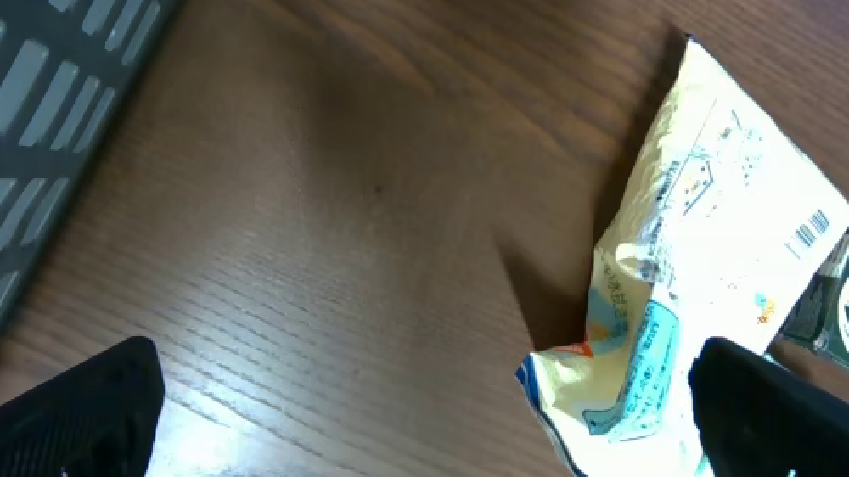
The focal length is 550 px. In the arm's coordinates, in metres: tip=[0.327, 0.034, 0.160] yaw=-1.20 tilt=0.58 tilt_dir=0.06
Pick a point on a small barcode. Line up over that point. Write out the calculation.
Small barcode: at (804, 236)
Spot straight below the gripper: (349, 278)
Error right in the picture ≈ 0.213 m
Error up in the picture ≈ 0.021 m
Picture right, in the arm's axes = (cos(yaw), sin(yaw)) = (cos(-1.20), sin(-1.20)) = (0.362, -0.932)
Picture up, in the arm's axes = (-sin(yaw), cos(yaw)) = (0.932, 0.362)
Move = error right · picture right + error up · picture up = 0.213 · (0.362, -0.932) + 0.021 · (0.932, 0.362) = (0.097, -0.191) m
Target = tip + move = (0.327, 0.034) + (0.097, -0.191) = (0.424, -0.157) m
Distance to move = √(0.097² + (-0.191)²) = 0.214 m
Already lined up (within 0.02 m)? 0.214 ≥ 0.02, so no
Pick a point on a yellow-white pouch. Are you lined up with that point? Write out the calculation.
Yellow-white pouch: at (732, 219)
Spot straight below the gripper: (349, 278)
Error right in the picture ≈ 0.168 m
Error up in the picture ≈ 0.029 m
Picture right, in the arm's axes = (cos(yaw), sin(yaw)) = (cos(-1.20), sin(-1.20)) = (0.362, -0.932)
Picture up, in the arm's axes = (-sin(yaw), cos(yaw)) = (0.932, 0.362)
Move = error right · picture right + error up · picture up = 0.168 · (0.362, -0.932) + 0.029 · (0.932, 0.362) = (0.088, -0.146) m
Target = tip + move = (0.327, 0.034) + (0.088, -0.146) = (0.415, -0.112) m
Distance to move = √(0.088² + (-0.146)²) = 0.170 m
Lined up (within 0.02 m)? 0.170 ≥ 0.02, so no
